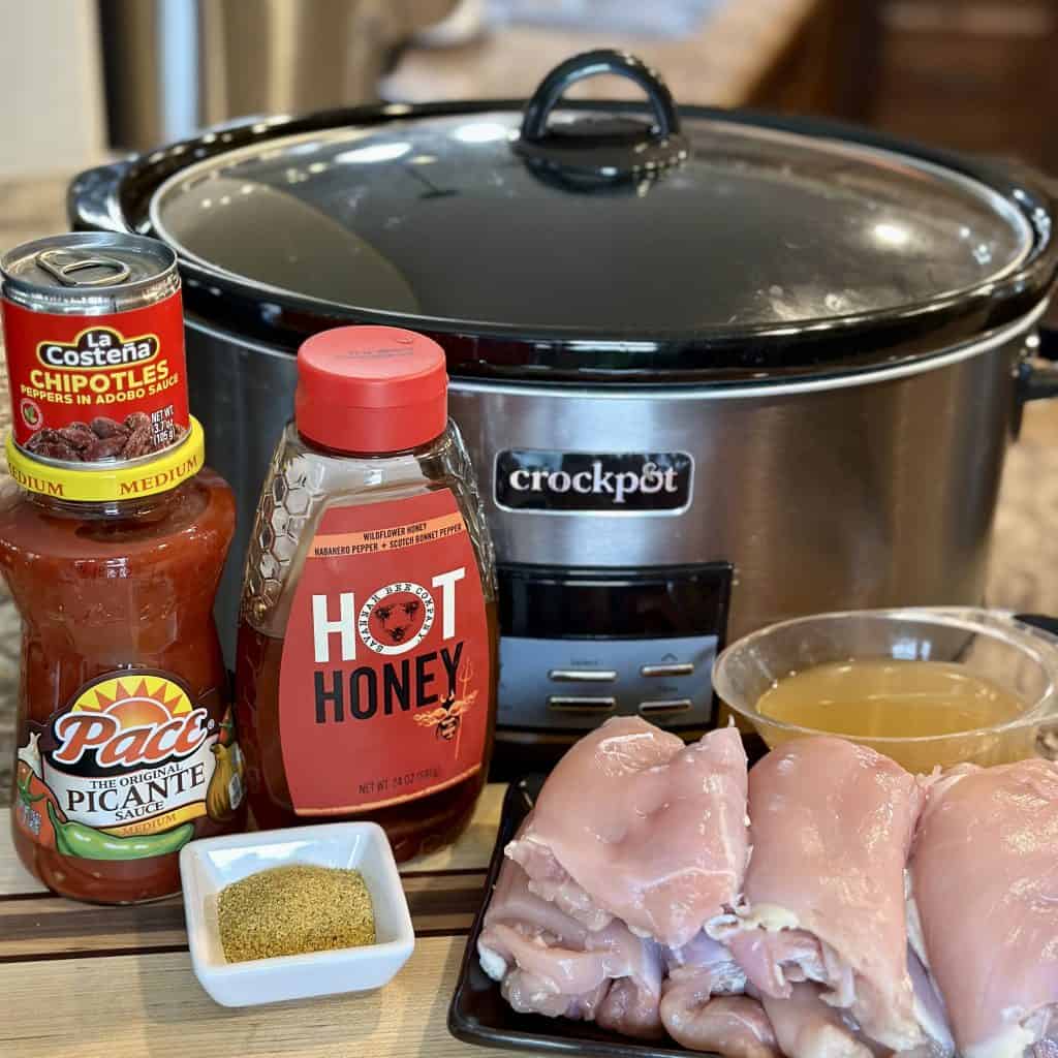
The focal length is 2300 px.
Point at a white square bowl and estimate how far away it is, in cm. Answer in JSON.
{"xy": [313, 965], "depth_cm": 70.1}
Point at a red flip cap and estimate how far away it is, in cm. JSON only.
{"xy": [370, 390], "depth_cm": 70.7}
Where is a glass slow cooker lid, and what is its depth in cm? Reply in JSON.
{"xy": [590, 237], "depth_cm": 85.1}
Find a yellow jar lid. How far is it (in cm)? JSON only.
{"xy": [109, 473], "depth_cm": 69.3}
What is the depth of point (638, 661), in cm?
83.4
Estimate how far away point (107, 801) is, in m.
0.733
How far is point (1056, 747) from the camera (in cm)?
88.5
